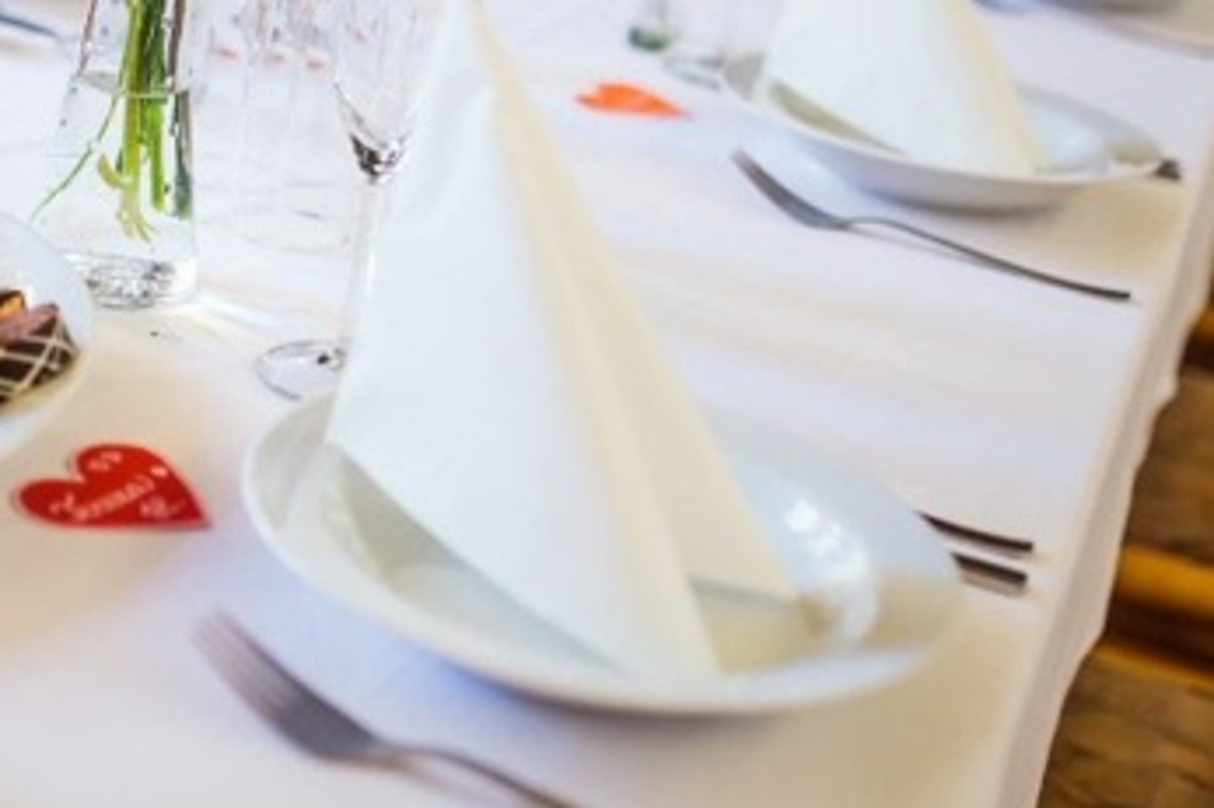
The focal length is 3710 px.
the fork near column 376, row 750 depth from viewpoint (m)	1.098
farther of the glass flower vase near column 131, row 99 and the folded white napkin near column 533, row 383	glass flower vase
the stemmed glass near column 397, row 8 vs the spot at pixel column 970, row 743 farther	stemmed glass near column 397, row 8
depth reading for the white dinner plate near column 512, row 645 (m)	1.124
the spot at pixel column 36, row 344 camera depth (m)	1.252
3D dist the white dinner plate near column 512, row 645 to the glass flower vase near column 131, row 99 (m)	0.349
